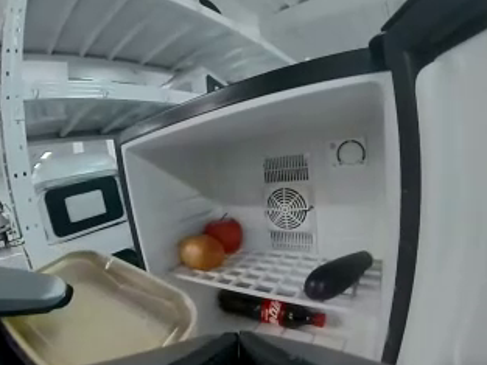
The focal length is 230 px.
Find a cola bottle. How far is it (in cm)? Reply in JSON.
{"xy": [271, 311], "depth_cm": 45.8}
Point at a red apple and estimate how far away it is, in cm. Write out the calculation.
Pixel: (226, 233)
Opposite edges: (213, 220), (241, 246)
Apparent size = √((241 − 213)² + (246 − 220)²) = 38 px
Real size ≈ 7.5 cm
Distance from the camera = focal length × real size ÷ apparent size = 230 × 7.5 ÷ 38 = 45.4 cm
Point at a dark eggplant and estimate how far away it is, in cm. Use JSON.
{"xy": [339, 275], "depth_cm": 27.4}
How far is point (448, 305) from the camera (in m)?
0.089
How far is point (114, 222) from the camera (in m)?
0.726
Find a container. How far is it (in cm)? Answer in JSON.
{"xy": [108, 308], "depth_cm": 18.1}
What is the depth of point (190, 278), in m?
0.394
